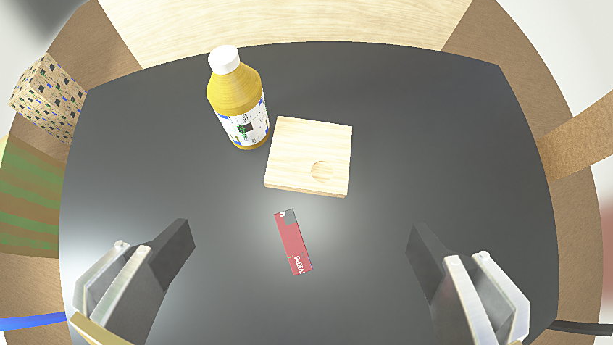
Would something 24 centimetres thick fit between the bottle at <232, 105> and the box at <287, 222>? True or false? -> False.
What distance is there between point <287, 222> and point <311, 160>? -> Around 9 centimetres.
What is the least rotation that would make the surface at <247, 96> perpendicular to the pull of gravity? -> Around 60°.
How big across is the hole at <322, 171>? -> Around 3 centimetres.
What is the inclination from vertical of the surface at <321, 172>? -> Around 90°.
